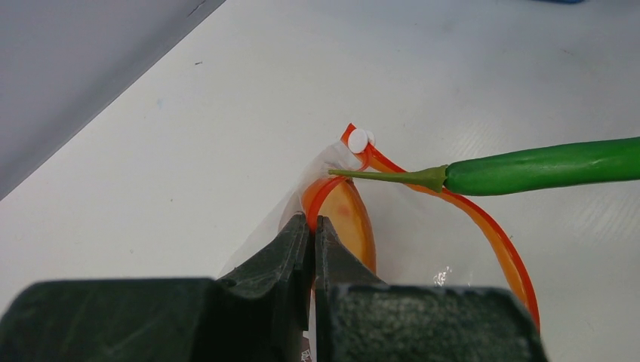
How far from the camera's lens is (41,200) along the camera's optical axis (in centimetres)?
46.3

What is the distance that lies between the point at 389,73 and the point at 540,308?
0.306m

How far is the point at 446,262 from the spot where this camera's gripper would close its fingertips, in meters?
0.215

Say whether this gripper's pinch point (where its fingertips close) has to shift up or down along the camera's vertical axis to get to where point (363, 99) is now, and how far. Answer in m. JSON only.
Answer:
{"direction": "up", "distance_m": 0.124}

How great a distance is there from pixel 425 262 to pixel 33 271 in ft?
1.588

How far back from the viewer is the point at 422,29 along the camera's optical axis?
1.441 feet

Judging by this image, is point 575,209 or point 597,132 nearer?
point 575,209

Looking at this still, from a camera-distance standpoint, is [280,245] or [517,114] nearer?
[280,245]

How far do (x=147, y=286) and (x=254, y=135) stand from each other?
0.407 metres

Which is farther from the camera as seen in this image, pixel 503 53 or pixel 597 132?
pixel 503 53

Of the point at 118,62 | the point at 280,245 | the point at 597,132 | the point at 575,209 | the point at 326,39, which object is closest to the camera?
the point at 280,245

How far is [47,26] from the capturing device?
17.63 inches

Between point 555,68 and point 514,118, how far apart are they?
3.33 inches

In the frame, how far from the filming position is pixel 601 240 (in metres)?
0.296

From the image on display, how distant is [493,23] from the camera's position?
16.47 inches

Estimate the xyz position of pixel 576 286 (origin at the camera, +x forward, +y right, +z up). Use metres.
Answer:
(0.285, 0.223, -0.090)

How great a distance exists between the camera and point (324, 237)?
0.111 m

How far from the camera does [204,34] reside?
531mm

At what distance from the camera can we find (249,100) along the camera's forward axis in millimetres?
454

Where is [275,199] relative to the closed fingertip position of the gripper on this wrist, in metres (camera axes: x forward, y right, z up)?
(0.233, -0.052, -0.001)

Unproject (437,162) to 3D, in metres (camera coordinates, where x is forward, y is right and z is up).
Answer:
(0.359, 0.124, 0.025)

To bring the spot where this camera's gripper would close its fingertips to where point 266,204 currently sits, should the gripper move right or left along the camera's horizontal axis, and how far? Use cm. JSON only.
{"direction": "left", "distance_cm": 6.3}

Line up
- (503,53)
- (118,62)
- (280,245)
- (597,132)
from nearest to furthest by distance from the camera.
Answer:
(280,245) → (597,132) → (503,53) → (118,62)

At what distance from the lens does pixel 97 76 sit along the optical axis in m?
0.521

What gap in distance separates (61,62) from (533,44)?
64.9cm

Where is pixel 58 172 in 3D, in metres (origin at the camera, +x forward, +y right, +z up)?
(0.478, -0.393, 0.019)

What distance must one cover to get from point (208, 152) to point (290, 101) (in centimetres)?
12.9
